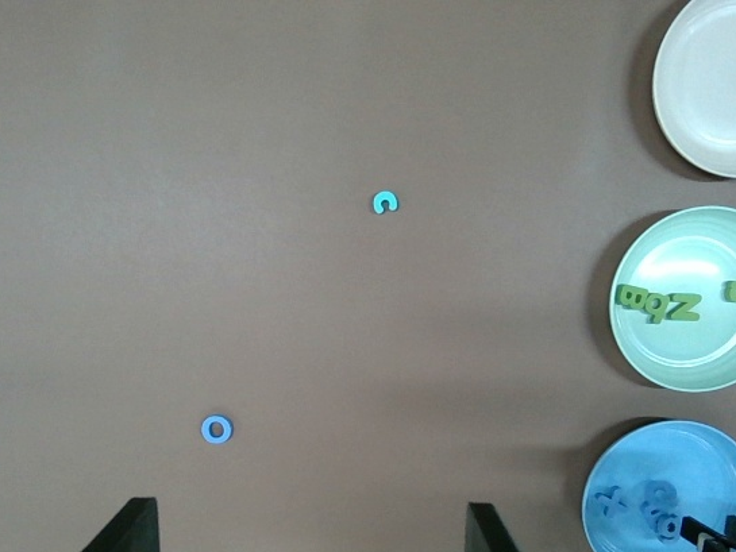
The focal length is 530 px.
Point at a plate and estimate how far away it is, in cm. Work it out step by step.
Pixel: (702, 344)
Edges: (691, 208), (691, 390)
Size in the image = 390 - 208 = 182 px
Real size: about 19.6 cm
Distance from the camera = focal length * real size / size in the image = 530 * 19.6 / 182 = 57.1 cm
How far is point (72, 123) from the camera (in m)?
0.547
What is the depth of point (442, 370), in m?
0.585
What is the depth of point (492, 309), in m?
0.577
